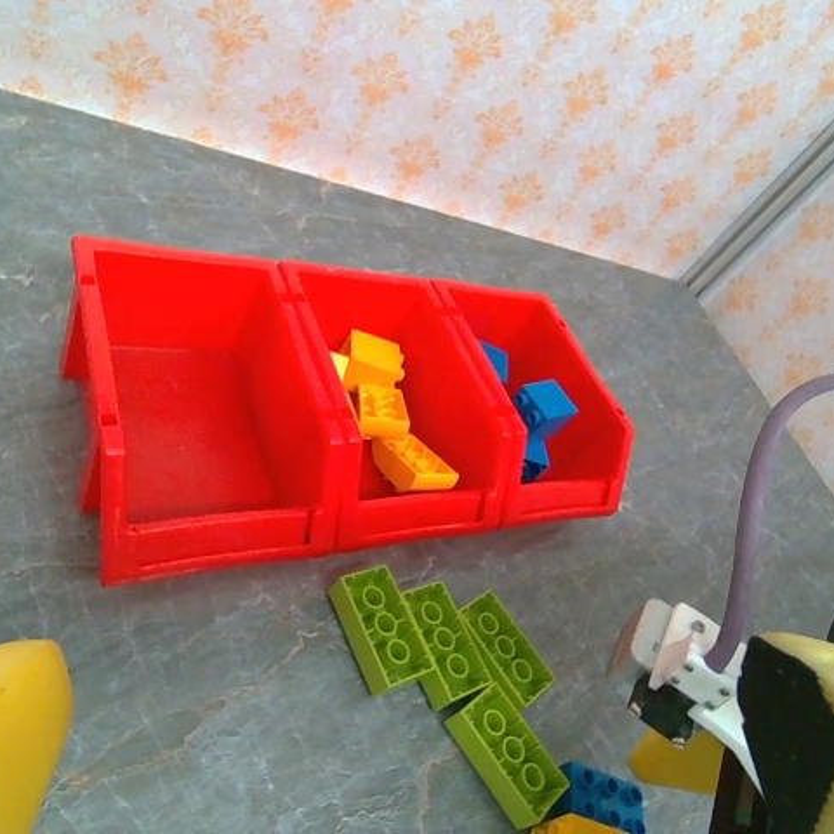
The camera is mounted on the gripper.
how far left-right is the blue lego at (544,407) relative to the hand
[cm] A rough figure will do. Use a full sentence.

The lateral offset of the blue lego at (544,407) from the gripper fingertips is 10cm right.

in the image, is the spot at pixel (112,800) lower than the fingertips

Yes.

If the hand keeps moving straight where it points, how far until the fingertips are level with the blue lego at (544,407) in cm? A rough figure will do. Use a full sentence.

The approach-axis offset between the TCP and the blue lego at (544,407) is 37cm.

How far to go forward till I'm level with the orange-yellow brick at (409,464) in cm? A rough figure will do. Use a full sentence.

The gripper's remaining advance to be level with the orange-yellow brick at (409,464) is 31cm.

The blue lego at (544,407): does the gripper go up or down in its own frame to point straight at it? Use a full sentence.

In the gripper's frame, the vertical direction toward the blue lego at (544,407) is down.

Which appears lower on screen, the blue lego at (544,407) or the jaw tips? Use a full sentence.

In the photo, the jaw tips appear lower than the blue lego at (544,407).

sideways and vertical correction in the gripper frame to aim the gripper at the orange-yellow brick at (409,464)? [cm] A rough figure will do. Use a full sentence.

To center the orange-yellow brick at (409,464) on the tool axis, the gripper moves 1cm right and 14cm down.

